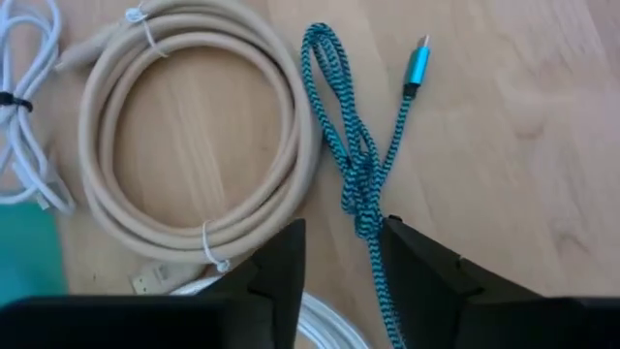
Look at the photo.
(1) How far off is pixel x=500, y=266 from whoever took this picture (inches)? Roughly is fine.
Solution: Depth: 5 inches.
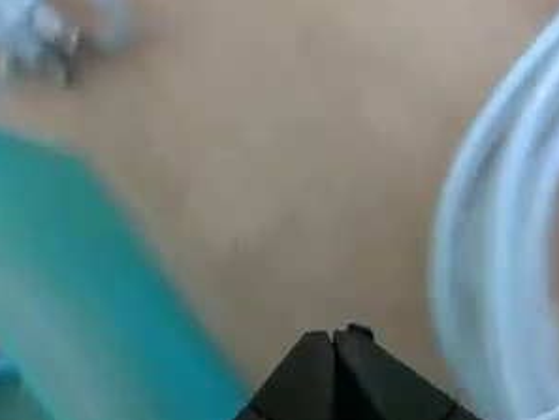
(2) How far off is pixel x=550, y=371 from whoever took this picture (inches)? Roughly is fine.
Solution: Depth: 5 inches.
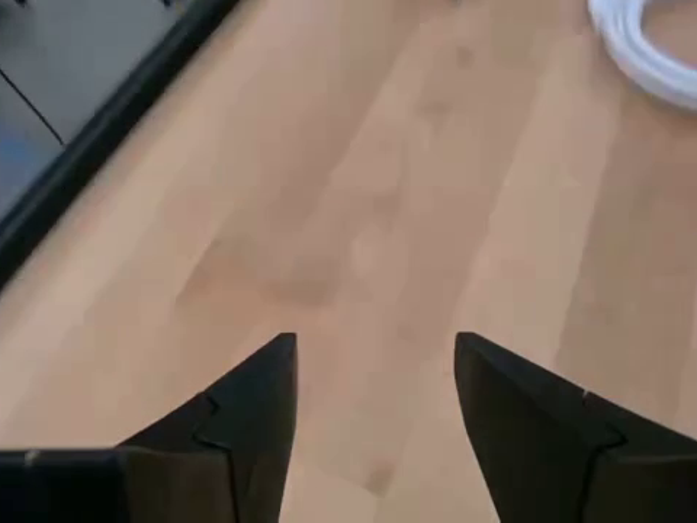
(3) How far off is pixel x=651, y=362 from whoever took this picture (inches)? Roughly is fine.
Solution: Depth: 8 inches.
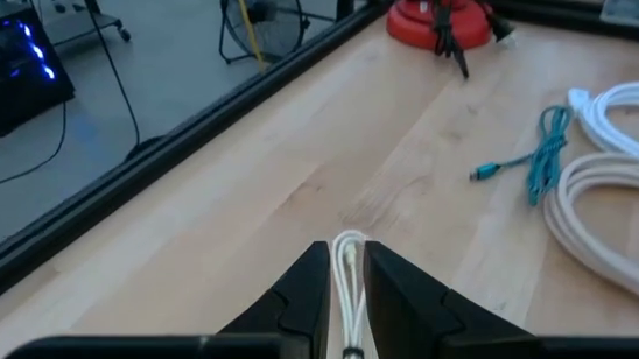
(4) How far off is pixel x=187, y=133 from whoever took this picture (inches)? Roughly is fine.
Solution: Depth: 14 inches.
